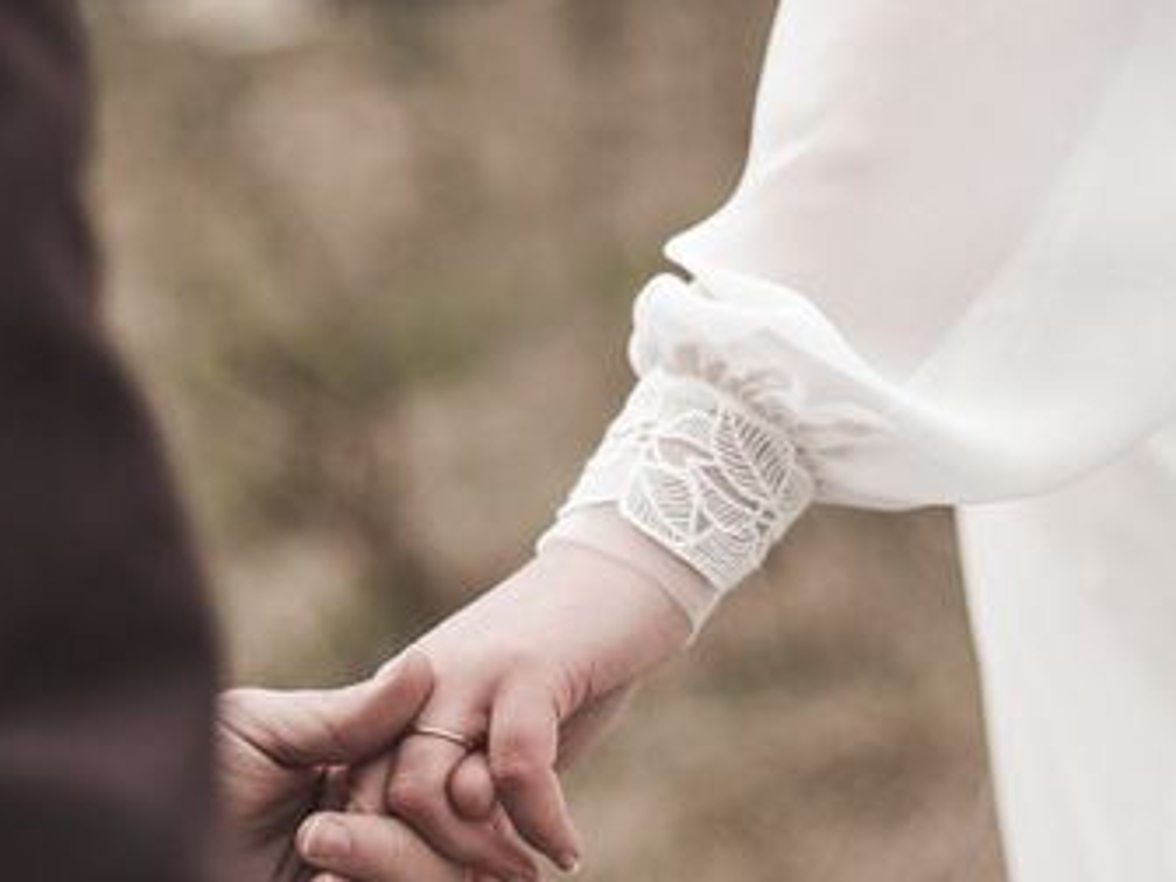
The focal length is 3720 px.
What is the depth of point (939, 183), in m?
1.146
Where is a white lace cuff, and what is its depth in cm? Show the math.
Location: (701, 474)
Opposite edges: (607, 432), (799, 516)
Size in pixels = √((799 − 607)² + (516 − 432)²) = 210 px
Actual size ≈ 6.5 cm
Distance from the camera = focal length × actual size / size in pixels = 3720 × 6.5 / 210 = 115.1 cm
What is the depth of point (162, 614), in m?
0.736
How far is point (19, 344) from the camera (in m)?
0.721
